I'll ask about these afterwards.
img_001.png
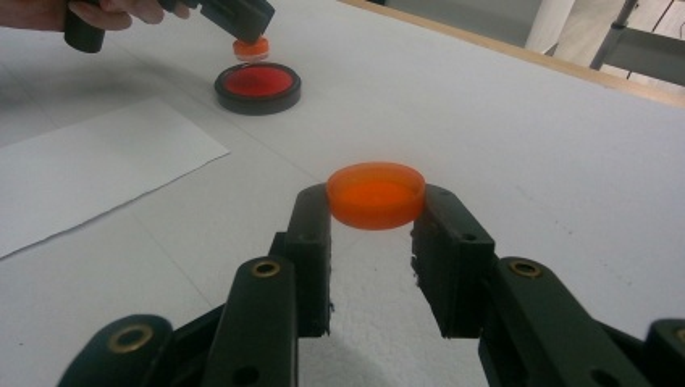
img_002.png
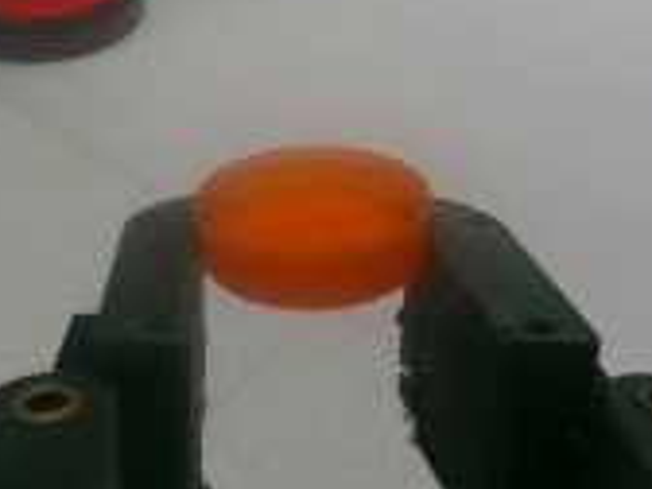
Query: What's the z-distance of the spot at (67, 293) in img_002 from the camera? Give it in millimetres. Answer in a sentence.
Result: It's roughly 196 millimeters from the lens.
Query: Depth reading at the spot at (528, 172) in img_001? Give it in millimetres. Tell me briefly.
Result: Maybe 234 millimeters.
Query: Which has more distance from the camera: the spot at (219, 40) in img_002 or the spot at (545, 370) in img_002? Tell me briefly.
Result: The spot at (219, 40) in img_002, by depth.
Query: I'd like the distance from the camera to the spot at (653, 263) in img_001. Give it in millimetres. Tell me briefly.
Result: Estimated at 182 millimeters.
